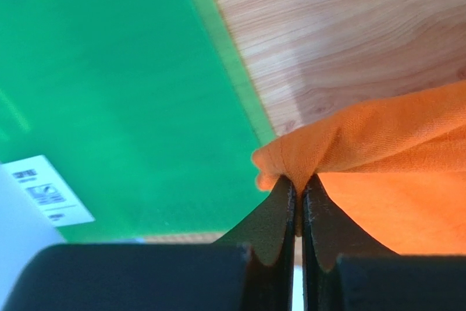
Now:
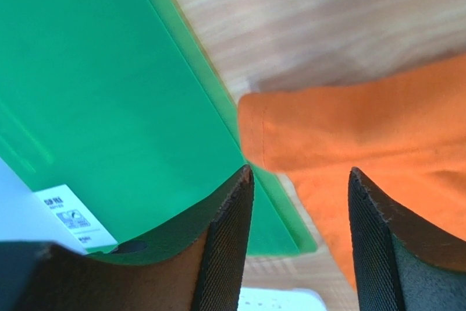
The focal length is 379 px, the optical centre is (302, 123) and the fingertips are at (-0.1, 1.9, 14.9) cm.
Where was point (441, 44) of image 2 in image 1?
[463, 13]
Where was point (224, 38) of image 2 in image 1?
out of view
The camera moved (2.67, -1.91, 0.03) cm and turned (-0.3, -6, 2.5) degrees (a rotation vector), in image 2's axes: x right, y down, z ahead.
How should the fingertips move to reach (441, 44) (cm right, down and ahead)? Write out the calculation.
Match in image 1: (463, 13)
Lens distortion: small
Without the rotation = (463, 13) rotated by (0.3, 6, -2.5) degrees = (507, -3)
Parallax in x = 507 - 441 = 66 px
Pixels from centre = 507 - 302 = 205 px
Depth = (focal length · move right - pixels from centre · move ahead) / parallax = (379 · 2.67 - 205 · 0.03) / 66 = (1011.93 - 6.15) / 66 = 1005.78 / 66 = 15.2 cm
Right of the camera = (x - centre x) · depth / focal length = (441 - 302) · 15.2 / 379 = 5.6 cm
Down from the camera = (y - centre y) · depth / focal length = (44 - 123) · 15.2 / 379 = -3.2 cm
From the fingertips = (right, down, depth) - fingertips = (5.6, -3.2, 15.2) - (-0.1, 1.9, 14.9) = (5.7, -5.1, 0.3) cm
Is that point where the fingertips would close? no
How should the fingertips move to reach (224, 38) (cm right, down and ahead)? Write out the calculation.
Match in image 1: out of view, so can't triangulate
Depth ≈ 18.3 cm
Right of the camera = (x - centre x) · depth / focal length = (224 - 302) · 18.3 / 379 = -3.8 cm
Down from the camera = (y - centre y) · depth / focal length = (38 - 123) · 18.3 / 379 = -4.1 cm
From the fingertips = (right, down, depth) - fingertips = (-3.8, -4.1, 18.3) - (-0.1, 1.9, 14.9) = (-3.7, -6.0, 3.4) cm
Is that point where the fingertips would close? no
